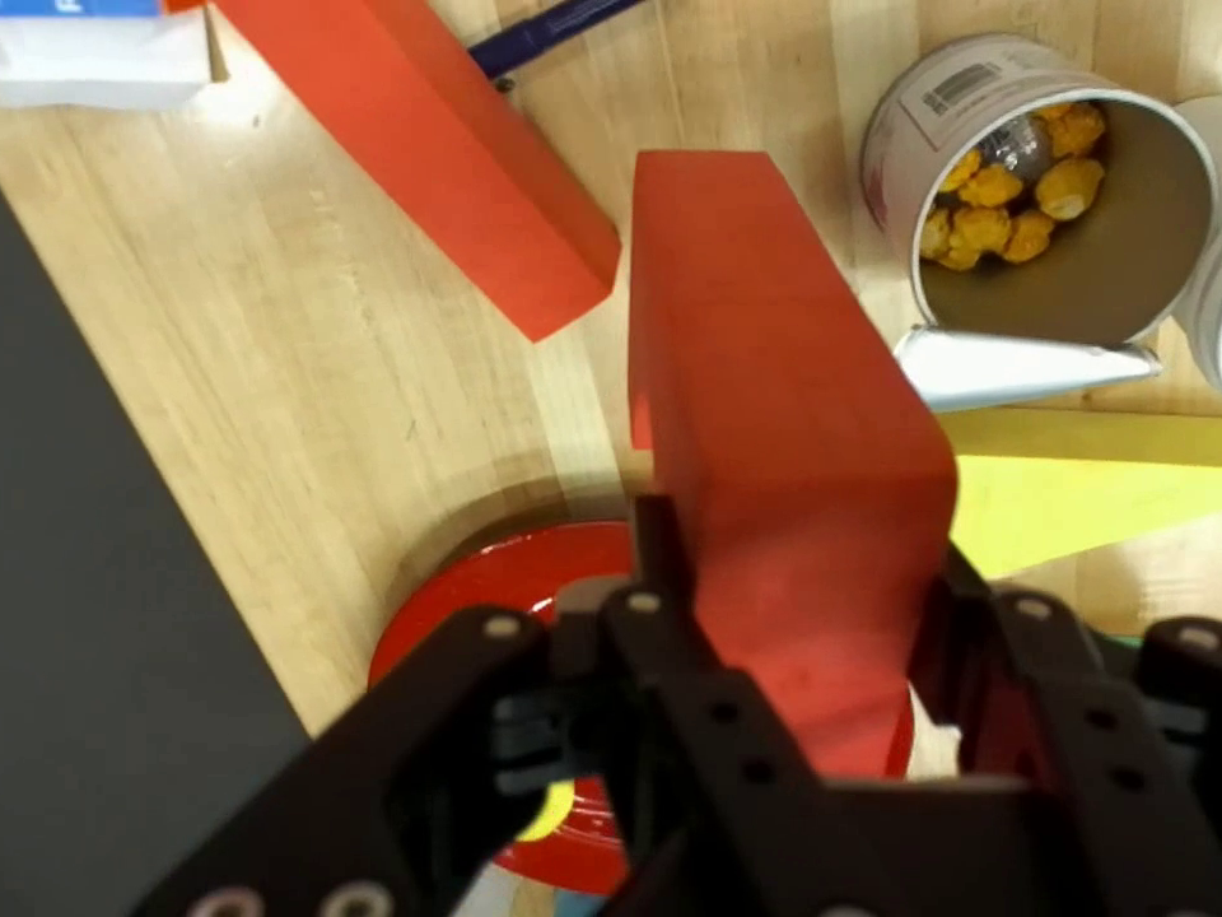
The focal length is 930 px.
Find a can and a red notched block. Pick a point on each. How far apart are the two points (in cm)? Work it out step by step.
Can: pixel (1092, 294), depth ≈ 27.3 cm
Red notched block: pixel (368, 59), depth ≈ 27.0 cm
Difference in the image plane ≈ 22.1 cm
Depth difference = 27.3 − 27.0 = 0.3 cm
Distance = √(difference in the image plane² + depth difference²) = √(22.1² + 0.3²) = 22.1 cm
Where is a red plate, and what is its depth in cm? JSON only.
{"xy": [516, 575], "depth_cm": 40.9}
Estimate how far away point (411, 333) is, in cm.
37.5
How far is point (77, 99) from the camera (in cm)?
31.5
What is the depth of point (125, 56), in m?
0.300
